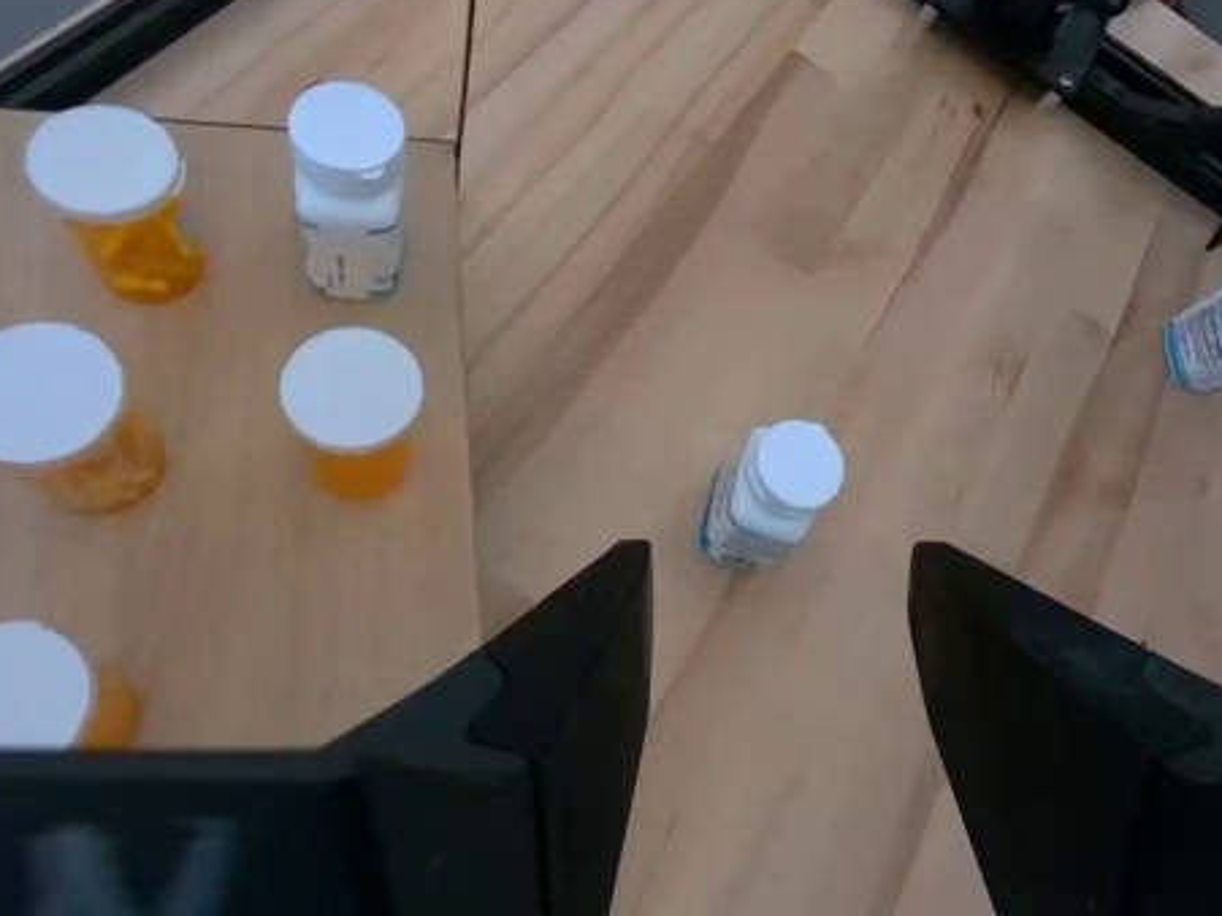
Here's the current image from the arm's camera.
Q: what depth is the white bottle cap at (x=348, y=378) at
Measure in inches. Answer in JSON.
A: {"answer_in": 11.5}
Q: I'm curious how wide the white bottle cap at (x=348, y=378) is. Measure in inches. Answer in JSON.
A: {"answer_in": 1.7}
